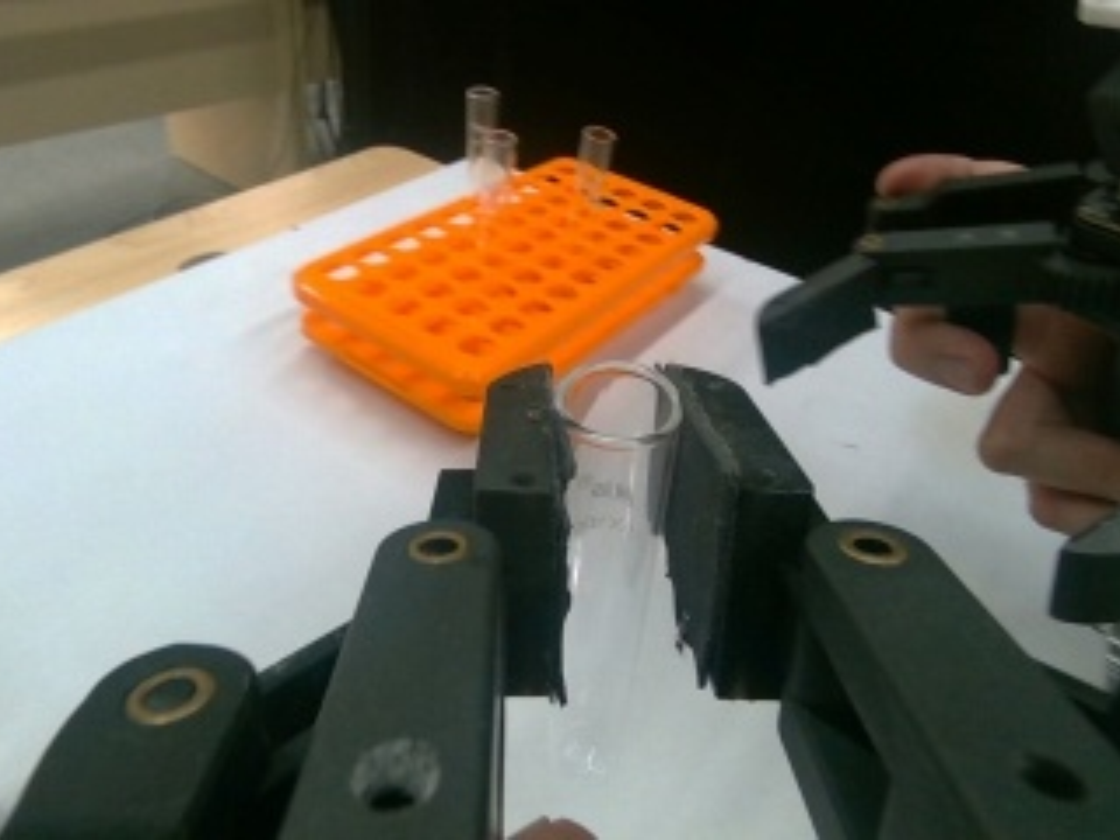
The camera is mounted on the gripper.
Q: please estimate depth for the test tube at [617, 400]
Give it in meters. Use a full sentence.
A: Measured from the camera, the test tube at [617, 400] is 0.110 m away.
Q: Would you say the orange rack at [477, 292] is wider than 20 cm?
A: No
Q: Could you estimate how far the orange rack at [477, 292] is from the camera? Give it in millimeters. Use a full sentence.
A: The camera is separated from the orange rack at [477, 292] by 377 mm.
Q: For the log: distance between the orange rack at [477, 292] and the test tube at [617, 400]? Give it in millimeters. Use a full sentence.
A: Measured in 3D, the distance from the orange rack at [477, 292] to the test tube at [617, 400] is 276 mm.
